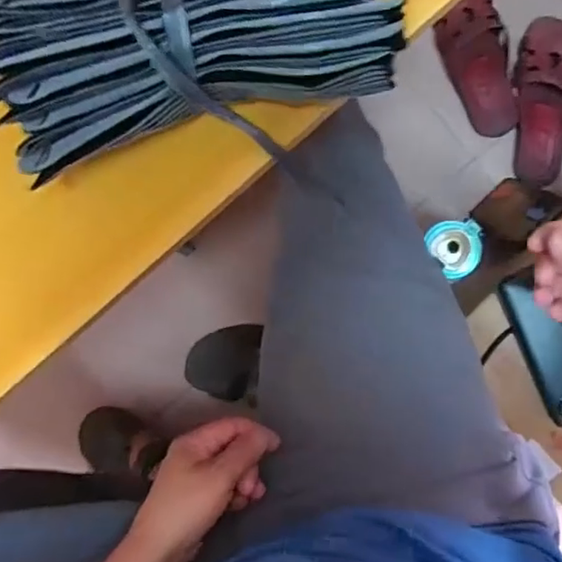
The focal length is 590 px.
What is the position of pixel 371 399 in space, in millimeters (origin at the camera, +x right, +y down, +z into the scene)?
(76, 99, 491)

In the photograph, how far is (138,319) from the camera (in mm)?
884

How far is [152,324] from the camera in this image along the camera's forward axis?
2.941 ft

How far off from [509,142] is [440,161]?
0.10 metres

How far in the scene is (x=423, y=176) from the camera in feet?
2.70

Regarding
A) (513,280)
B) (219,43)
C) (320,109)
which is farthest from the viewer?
(513,280)

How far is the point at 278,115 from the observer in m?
0.35

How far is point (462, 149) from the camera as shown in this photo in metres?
0.80

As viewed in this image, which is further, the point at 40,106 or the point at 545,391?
the point at 545,391

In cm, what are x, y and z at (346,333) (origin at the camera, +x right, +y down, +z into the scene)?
(5.8, 4.5, 50.7)

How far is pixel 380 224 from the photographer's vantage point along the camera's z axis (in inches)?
19.63

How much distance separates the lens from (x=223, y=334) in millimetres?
903

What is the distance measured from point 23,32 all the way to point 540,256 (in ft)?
1.18

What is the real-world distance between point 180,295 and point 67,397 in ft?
0.68

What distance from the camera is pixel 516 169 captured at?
0.77m

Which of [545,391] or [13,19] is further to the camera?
[545,391]

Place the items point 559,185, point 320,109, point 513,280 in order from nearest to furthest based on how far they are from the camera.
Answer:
point 320,109
point 513,280
point 559,185

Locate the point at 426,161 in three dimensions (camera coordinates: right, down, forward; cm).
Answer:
(20.6, -16.9, 81.6)

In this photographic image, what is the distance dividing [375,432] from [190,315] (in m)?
0.49

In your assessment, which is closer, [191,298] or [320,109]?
[320,109]

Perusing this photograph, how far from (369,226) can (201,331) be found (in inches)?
19.11

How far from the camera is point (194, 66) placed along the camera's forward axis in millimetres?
287

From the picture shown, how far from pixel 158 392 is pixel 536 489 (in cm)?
60.8
